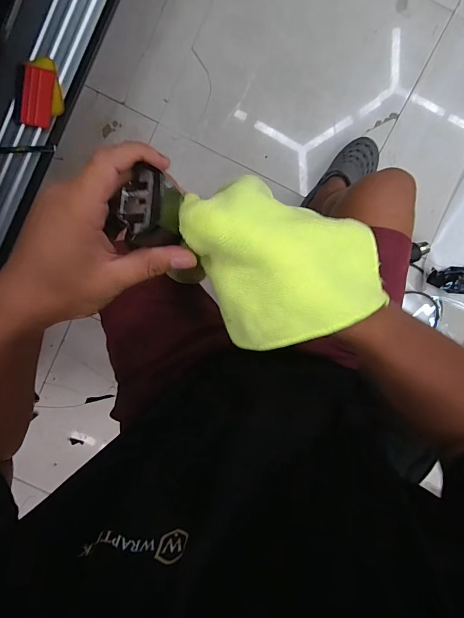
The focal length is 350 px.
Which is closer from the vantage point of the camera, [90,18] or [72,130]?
[90,18]

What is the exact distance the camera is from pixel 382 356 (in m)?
0.274

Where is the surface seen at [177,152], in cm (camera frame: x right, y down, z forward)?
(-15.2, -43.6, 96.4)

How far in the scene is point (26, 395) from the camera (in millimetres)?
324

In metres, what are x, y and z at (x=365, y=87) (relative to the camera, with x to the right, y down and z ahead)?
(0.362, -0.601, 0.936)

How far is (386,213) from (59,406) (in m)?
1.064

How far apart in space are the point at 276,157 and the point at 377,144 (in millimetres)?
278

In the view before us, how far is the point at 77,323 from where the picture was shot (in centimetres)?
103.0

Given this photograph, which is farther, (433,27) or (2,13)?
(433,27)

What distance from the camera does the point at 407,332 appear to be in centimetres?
28.1

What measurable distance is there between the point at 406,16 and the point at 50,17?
2.857ft

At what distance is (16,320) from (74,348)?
0.901 metres

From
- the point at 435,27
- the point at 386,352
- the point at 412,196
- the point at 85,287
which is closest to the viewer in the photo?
the point at 85,287

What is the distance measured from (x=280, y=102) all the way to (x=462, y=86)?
50.8 centimetres

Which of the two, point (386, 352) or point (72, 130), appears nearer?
point (386, 352)

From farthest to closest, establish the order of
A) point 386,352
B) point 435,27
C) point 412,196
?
1. point 435,27
2. point 412,196
3. point 386,352

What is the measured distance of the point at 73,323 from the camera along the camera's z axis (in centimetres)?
102.7

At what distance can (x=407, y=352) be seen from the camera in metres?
0.276

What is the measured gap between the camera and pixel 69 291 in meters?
0.217

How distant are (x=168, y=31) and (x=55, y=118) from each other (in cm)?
50.0

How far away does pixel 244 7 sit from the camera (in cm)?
91.0

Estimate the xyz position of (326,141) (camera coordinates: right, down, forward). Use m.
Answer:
(0.261, -0.463, 0.954)

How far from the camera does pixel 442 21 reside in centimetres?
90.6
